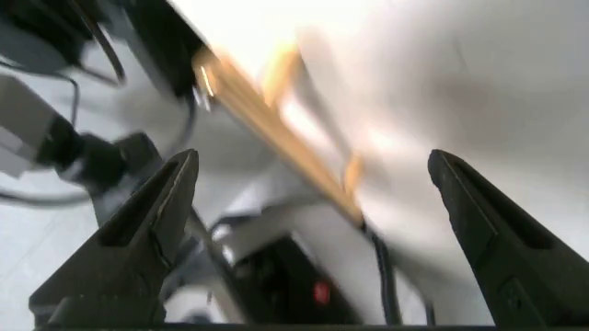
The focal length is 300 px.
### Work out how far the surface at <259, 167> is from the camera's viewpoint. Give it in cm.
100 centimetres

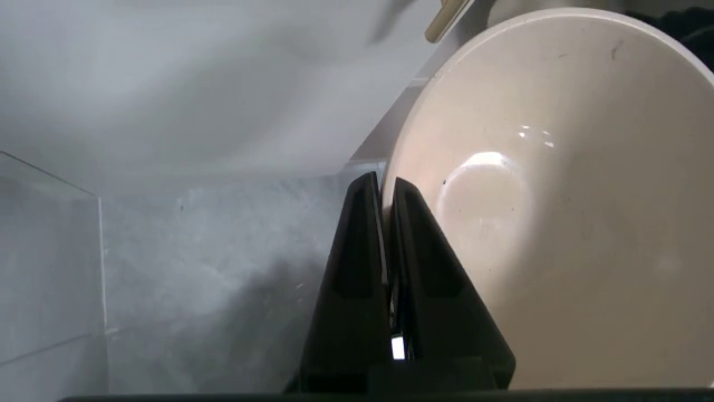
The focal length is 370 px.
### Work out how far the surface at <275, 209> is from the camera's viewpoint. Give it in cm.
72 centimetres

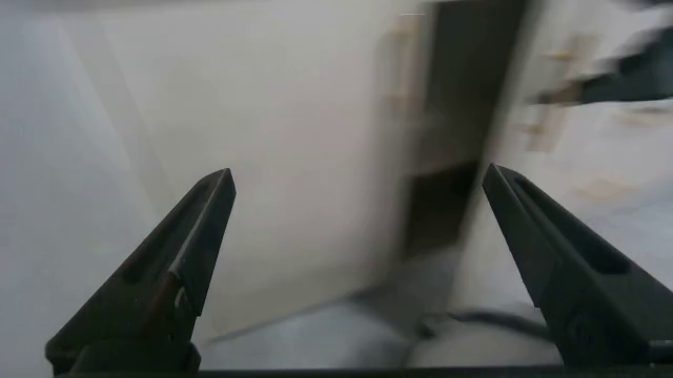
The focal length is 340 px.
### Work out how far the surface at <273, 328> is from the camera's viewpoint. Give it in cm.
81 centimetres

